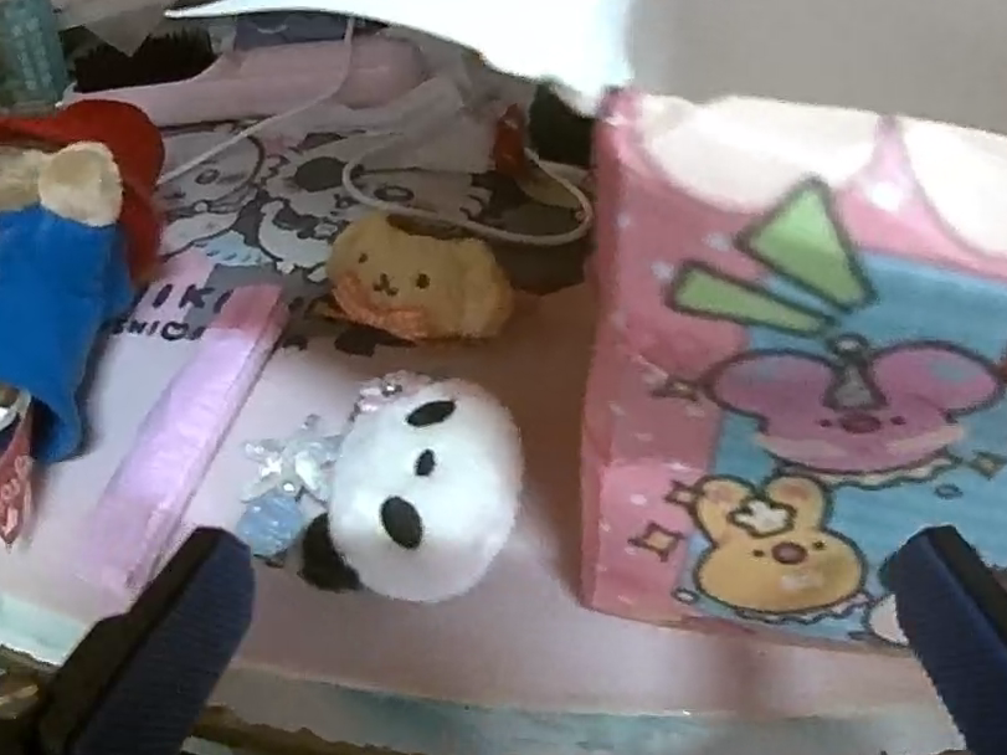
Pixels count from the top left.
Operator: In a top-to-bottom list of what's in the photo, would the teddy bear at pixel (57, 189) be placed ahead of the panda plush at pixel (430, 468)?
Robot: yes
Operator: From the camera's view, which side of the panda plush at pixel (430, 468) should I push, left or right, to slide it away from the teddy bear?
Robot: left
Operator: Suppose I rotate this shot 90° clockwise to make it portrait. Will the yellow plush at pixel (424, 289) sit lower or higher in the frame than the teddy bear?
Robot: lower
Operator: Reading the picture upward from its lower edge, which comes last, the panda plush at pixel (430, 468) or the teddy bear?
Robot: the teddy bear
